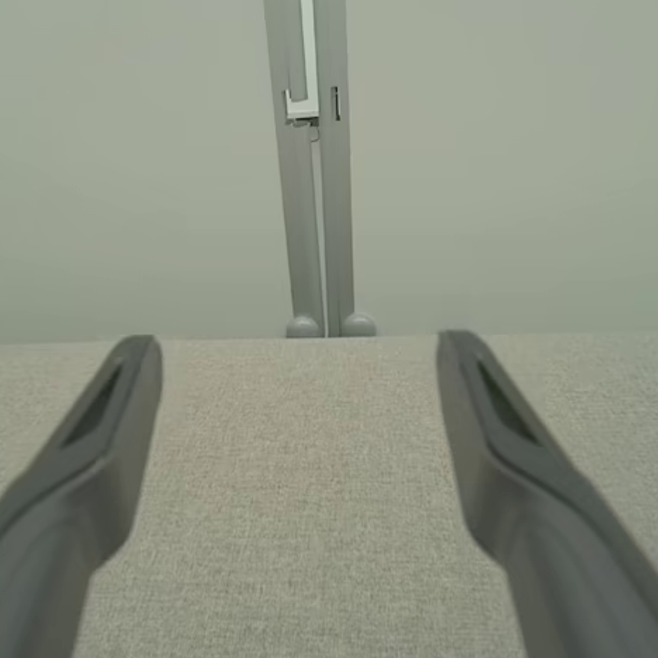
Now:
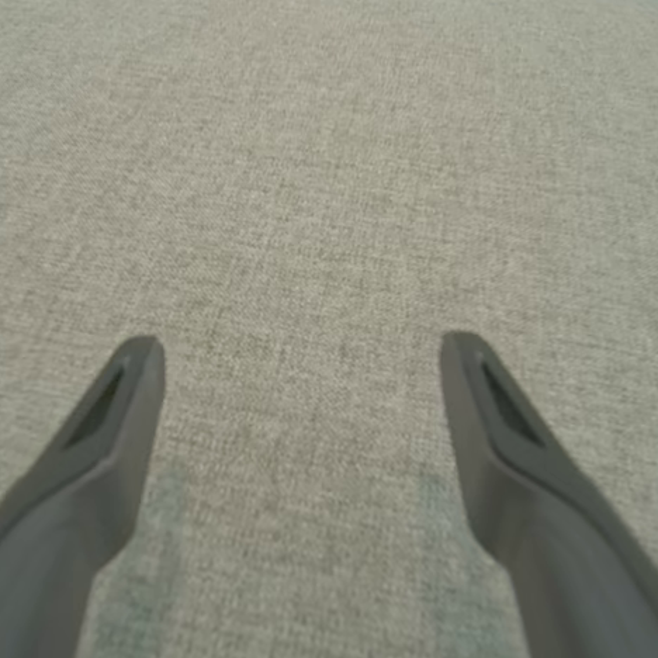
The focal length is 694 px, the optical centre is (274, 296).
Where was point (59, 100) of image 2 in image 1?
hidden
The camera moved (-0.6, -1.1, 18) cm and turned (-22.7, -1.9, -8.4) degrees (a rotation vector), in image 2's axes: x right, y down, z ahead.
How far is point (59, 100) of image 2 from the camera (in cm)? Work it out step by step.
Same point in image 1: hidden, so can't triangulate
Depth by eye ≈ 20.3 cm
